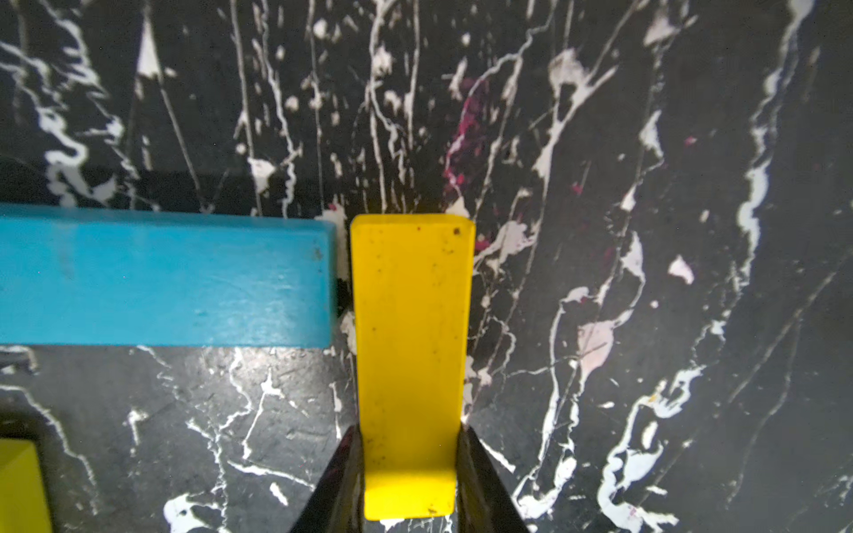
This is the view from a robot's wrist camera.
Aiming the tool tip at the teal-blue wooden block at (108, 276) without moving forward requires 7.0 centimetres to the left and 5.6 centimetres up.
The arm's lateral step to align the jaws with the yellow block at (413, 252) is 0.1 centimetres to the left.
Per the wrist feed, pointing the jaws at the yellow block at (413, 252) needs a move up.
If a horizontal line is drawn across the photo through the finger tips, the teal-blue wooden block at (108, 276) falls above it.
